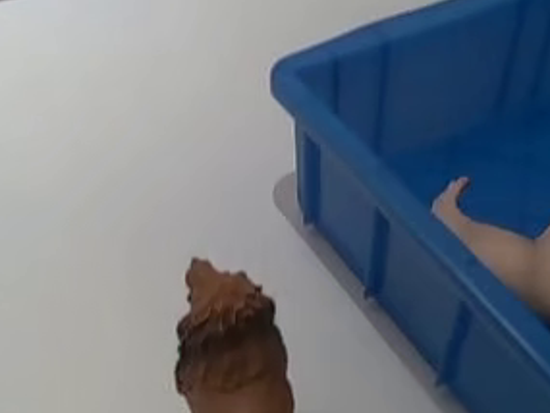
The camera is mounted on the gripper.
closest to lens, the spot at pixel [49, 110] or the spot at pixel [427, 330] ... The spot at pixel [427, 330]
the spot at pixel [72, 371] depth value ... 28.4 cm
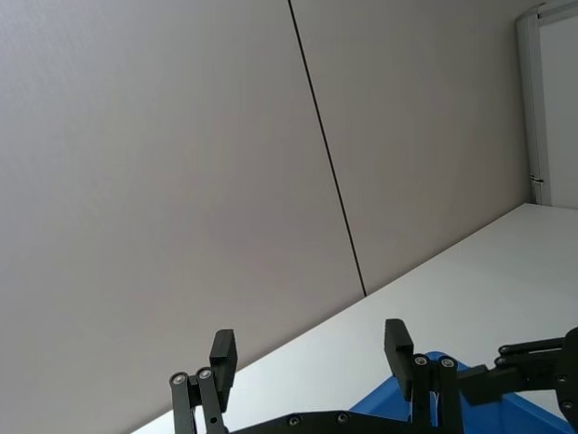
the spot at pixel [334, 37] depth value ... 52.1 cm
